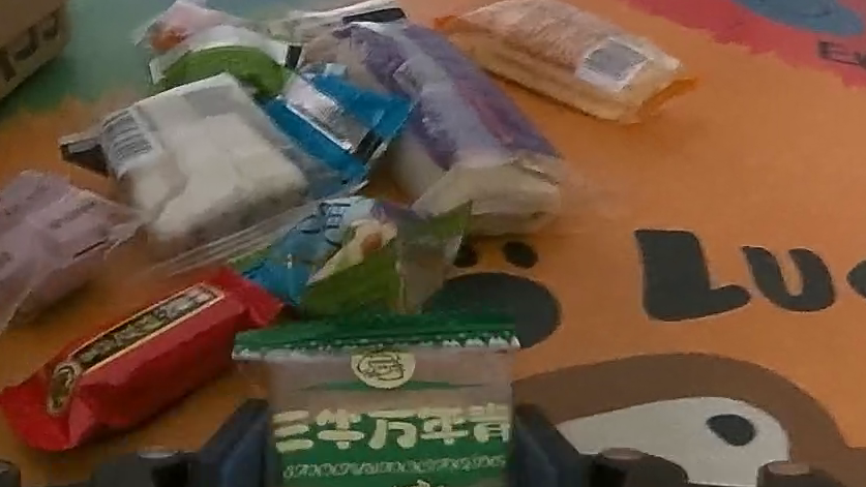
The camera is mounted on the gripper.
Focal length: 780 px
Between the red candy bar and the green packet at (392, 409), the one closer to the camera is the green packet.
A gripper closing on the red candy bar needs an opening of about 0.9 inches.
